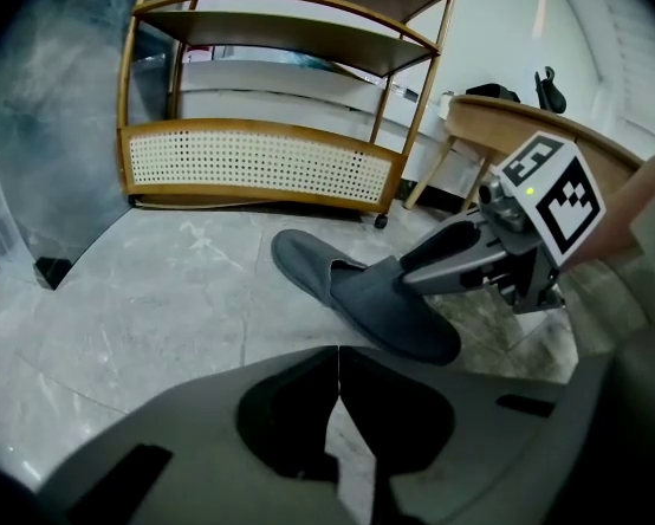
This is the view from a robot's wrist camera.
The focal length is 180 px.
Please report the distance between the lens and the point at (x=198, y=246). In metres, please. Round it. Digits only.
0.28

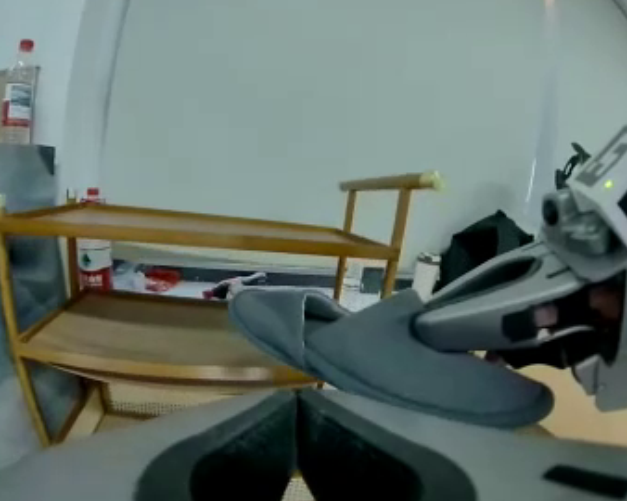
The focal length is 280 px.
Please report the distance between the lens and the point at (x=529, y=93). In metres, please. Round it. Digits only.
1.01

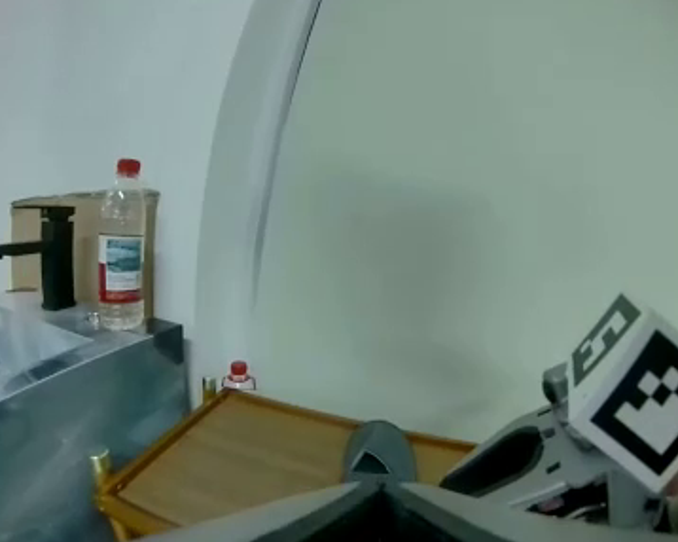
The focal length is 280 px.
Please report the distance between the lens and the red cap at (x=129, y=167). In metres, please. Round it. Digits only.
0.36

